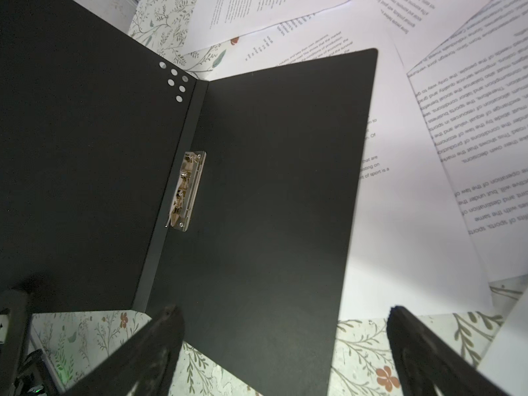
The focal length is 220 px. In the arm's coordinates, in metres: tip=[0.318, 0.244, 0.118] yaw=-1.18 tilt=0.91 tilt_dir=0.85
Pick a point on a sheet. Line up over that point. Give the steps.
Sheet: at (509, 85)
Where the gripper would land: (344, 296)
Error right in the image ≈ 0.130 m
Error up in the image ≈ 0.135 m
Image right, in the arm's axes = (cos(yaw), sin(yaw)) = (cos(-1.18), sin(-1.18)) = (0.381, -0.925)
Image up, in the arm's axes = (-sin(yaw), cos(yaw)) = (0.925, 0.381)
Move = error right × image right + error up × image up = 0.130 × (0.381, -0.925) + 0.135 × (0.925, 0.381) = (0.174, -0.069) m
New position = tip + move = (0.318, 0.244) + (0.174, -0.069) = (0.492, 0.175) m
Distance to move = √(0.174² + (-0.069)²) = 0.187 m
Already lined up (within 0.02 m)? 0.187 ≥ 0.02, so no
